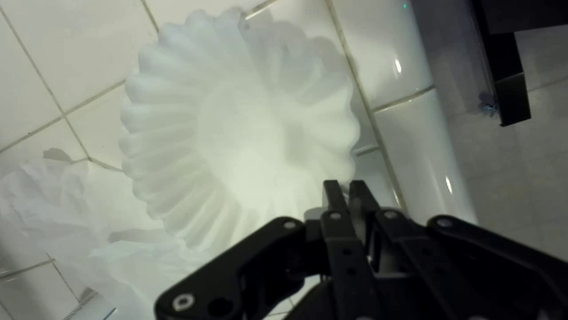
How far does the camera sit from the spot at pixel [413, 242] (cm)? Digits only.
10.2

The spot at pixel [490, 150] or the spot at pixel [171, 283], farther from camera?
spot at pixel [490, 150]

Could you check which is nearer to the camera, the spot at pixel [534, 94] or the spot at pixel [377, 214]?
spot at pixel [377, 214]

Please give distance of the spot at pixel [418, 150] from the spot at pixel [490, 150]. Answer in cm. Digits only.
101.2

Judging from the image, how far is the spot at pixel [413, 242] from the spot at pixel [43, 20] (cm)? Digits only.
28.9

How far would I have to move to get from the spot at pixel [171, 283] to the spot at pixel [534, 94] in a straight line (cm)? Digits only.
111.0

